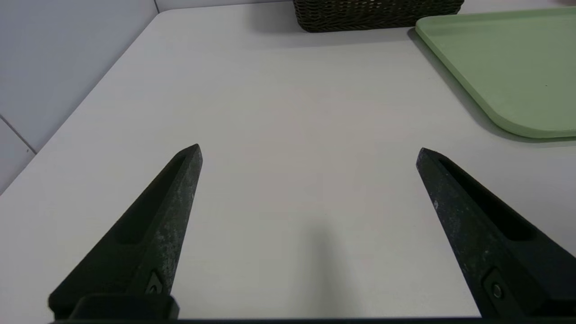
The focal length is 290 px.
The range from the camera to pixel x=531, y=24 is 40 cm.
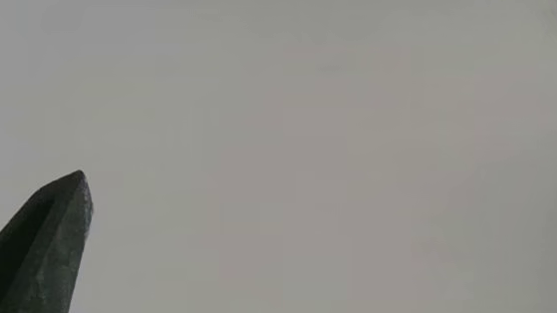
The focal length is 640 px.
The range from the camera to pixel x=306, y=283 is 26 cm.
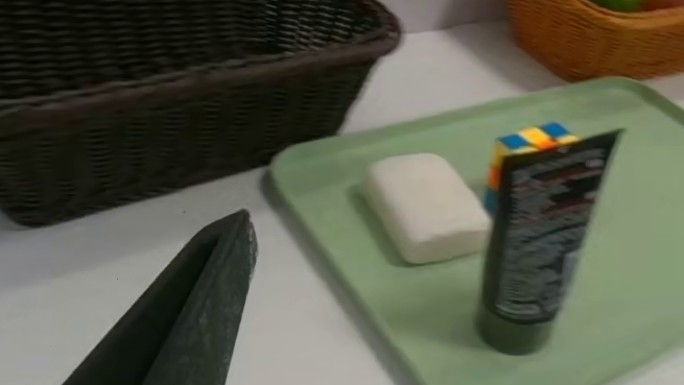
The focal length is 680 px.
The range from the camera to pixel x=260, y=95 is 44 cm.
